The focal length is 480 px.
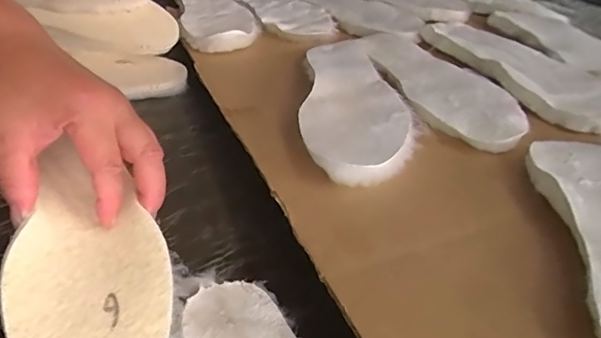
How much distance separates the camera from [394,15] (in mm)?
669

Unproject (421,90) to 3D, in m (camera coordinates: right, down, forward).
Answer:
(0.119, -0.077, 0.469)

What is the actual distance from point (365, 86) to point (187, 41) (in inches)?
9.86

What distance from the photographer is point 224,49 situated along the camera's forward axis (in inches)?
22.55

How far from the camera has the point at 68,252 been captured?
29.8 centimetres

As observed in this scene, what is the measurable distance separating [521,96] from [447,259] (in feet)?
0.790

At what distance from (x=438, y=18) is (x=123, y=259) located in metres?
0.544

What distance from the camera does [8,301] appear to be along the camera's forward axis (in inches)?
10.25

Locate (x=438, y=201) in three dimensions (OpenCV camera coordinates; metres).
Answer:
(0.103, 0.024, 0.355)

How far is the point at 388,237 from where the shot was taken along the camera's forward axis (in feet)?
1.040

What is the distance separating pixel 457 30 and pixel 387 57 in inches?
5.53

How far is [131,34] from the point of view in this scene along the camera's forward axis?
0.558 m

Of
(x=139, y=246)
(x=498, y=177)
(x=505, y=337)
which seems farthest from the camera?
(x=498, y=177)

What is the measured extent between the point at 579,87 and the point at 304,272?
1.126 ft

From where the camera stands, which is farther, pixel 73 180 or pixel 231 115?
pixel 231 115

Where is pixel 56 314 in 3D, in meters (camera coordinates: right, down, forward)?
(-0.137, 0.082, 0.268)

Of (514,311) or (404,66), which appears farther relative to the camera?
(404,66)

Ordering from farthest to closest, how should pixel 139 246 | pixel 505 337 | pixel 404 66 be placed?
pixel 404 66 → pixel 139 246 → pixel 505 337

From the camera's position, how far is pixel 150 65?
0.571 m

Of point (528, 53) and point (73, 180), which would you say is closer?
point (73, 180)

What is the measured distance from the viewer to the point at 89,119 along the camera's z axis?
0.289 metres

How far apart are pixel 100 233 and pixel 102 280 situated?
33 millimetres

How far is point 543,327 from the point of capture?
25.5cm
